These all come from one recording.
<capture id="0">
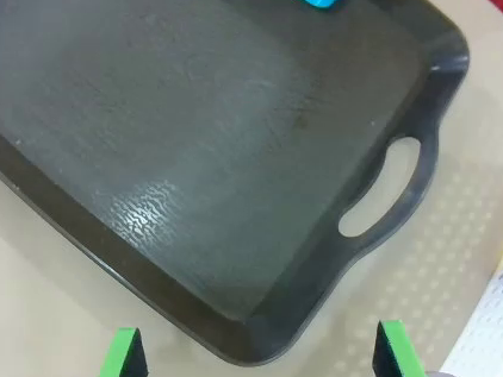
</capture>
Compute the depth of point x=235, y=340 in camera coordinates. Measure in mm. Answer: Approximately 235mm
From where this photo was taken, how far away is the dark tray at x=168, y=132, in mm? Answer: Approximately 266mm
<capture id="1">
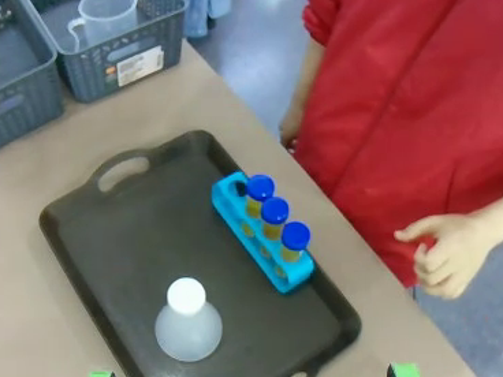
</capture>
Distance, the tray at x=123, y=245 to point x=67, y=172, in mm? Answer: Approximately 158mm
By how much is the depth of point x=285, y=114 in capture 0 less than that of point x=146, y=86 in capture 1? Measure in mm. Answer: 546mm
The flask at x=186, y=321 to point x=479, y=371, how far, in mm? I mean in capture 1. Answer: Approximately 1400mm
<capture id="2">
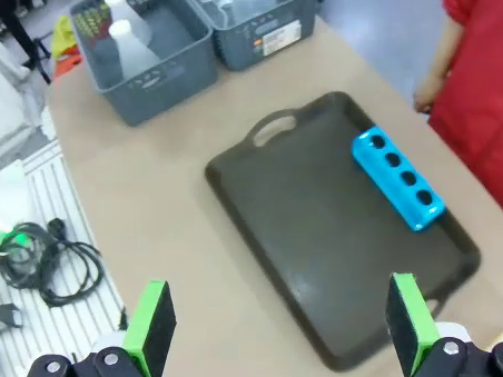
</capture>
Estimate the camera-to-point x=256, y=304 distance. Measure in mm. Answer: Approximately 585mm
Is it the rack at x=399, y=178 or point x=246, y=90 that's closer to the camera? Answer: The rack at x=399, y=178
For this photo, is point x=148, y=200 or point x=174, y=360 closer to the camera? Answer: Point x=174, y=360
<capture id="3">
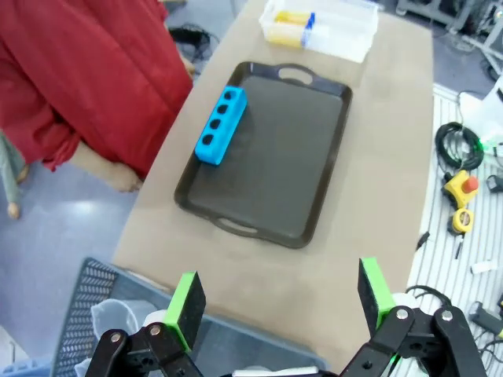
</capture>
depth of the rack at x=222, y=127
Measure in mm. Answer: Approximately 565mm
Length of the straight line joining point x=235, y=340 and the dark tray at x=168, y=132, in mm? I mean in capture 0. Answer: Approximately 132mm
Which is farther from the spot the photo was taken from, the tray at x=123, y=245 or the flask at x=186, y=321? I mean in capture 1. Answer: The tray
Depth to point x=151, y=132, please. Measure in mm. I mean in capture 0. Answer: Approximately 264mm
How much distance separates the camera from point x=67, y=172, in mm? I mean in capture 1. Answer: Approximately 722mm
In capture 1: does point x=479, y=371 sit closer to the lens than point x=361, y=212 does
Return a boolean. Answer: False
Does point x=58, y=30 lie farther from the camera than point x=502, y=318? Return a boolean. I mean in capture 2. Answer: True
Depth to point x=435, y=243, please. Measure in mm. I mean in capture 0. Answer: Approximately 284mm
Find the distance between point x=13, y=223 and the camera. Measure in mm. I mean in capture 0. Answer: Approximately 245mm
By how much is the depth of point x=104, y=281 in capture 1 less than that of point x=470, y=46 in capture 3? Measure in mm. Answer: 1016mm
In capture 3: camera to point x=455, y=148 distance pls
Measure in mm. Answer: Approximately 686mm
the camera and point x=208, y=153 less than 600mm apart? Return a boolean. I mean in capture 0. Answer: True
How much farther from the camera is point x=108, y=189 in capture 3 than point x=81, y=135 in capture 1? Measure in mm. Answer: 908mm
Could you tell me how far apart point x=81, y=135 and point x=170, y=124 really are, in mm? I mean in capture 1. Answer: Approximately 144mm
